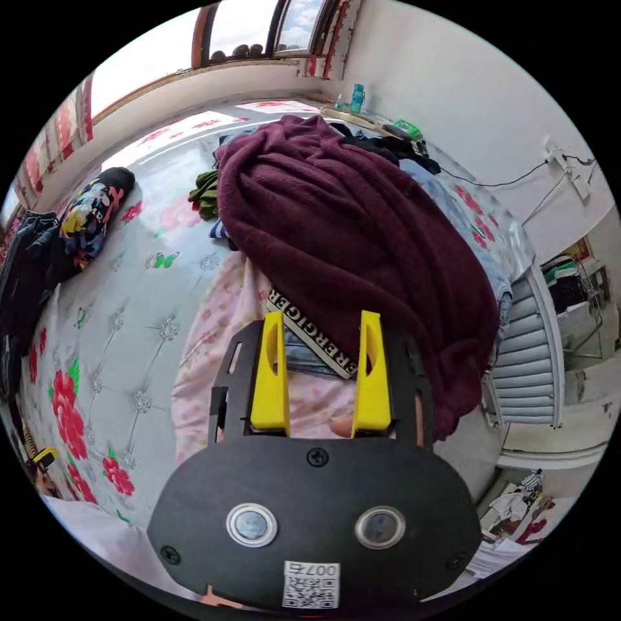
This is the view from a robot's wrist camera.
Which sits further from the lens, the spot at pixel column 207, row 179 or the spot at pixel column 462, row 269?
spot at pixel column 207, row 179
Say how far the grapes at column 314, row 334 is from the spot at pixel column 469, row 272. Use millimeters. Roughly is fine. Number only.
not in the image
For this image, determine the depth of the spot at pixel column 230, row 195. Use millimeters. Roughly is fine. Number only.
211
